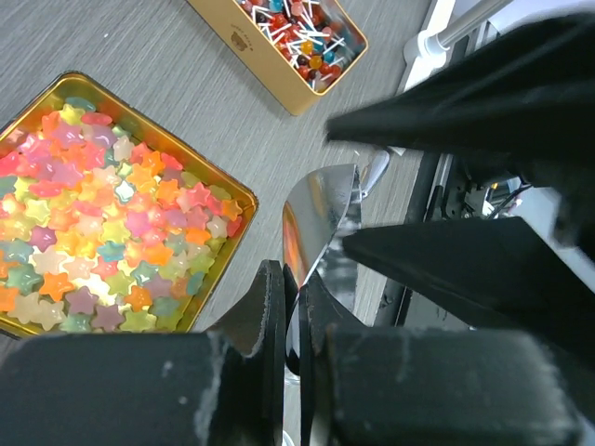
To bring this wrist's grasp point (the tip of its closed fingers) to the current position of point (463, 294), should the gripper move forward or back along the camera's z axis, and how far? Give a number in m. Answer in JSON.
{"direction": "back", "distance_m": 0.033}

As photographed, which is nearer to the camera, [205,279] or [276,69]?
[205,279]

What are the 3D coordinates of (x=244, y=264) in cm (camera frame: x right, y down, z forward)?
(-5.1, 3.7, 34.6)

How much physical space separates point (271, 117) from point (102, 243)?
0.686ft

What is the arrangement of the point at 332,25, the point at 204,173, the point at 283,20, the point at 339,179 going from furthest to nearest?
the point at 332,25 → the point at 283,20 → the point at 204,173 → the point at 339,179

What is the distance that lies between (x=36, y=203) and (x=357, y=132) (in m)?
0.254

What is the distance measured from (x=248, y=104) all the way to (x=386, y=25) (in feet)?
0.882

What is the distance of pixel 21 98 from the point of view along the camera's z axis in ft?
0.921

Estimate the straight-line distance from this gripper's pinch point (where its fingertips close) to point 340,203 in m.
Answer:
0.034

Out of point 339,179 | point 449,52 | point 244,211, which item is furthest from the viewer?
point 449,52

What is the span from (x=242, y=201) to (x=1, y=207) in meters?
0.173

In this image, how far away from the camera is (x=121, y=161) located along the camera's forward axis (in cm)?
29.4

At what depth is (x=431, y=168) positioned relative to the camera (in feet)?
1.679

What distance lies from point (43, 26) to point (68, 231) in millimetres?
174

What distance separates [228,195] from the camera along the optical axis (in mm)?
327

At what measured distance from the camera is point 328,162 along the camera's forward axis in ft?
1.366

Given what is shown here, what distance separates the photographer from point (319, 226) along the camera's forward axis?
0.463 feet

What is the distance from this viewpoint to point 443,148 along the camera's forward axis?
111 millimetres

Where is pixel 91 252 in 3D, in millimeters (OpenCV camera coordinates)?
(-158, 21, 276)

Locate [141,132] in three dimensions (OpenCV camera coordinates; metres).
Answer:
(-0.127, -0.075, 0.294)

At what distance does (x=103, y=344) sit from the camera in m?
0.033

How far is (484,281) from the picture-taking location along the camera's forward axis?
11.7 cm

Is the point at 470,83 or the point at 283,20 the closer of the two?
the point at 470,83

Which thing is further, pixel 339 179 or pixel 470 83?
pixel 339 179

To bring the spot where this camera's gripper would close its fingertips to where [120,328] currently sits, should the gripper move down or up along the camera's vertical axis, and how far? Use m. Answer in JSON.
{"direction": "down", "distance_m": 0.061}

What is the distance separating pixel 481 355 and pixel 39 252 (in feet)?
1.002

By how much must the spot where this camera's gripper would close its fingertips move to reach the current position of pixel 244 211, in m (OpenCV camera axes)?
(-0.046, -0.030, 0.180)
